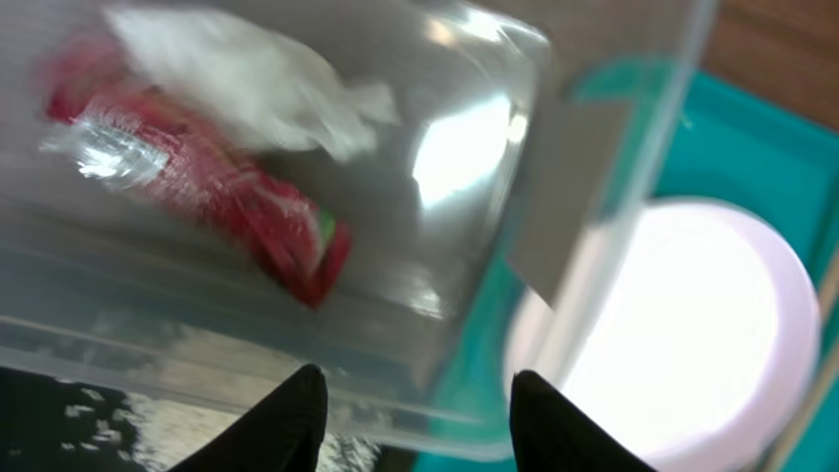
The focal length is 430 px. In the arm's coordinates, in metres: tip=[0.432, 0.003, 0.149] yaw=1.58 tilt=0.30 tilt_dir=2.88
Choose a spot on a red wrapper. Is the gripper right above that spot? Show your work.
Red wrapper: pixel (144, 144)
Where the gripper would land: (397, 253)
Offset right in the image ≈ -0.117 m
Offset up in the image ≈ 0.057 m
Image right, in the arm's axes = (cos(yaw), sin(yaw)) = (cos(1.58), sin(1.58)) = (-0.009, 1.000)
Image up, in the arm's axes = (-sin(yaw), cos(yaw)) = (-1.000, -0.009)
Move = offset right × image right + offset up × image up = -0.117 × (-0.009, 1.000) + 0.057 × (-1.000, -0.009) = (-0.056, -0.118) m
New position = tip + move = (0.432, 0.003) + (-0.056, -0.118) = (0.376, -0.115) m
Length of the move = √((-0.056)² + (-0.118)²) = 0.131 m
Lined up (within 0.02 m)? 0.131 ≥ 0.02, so no
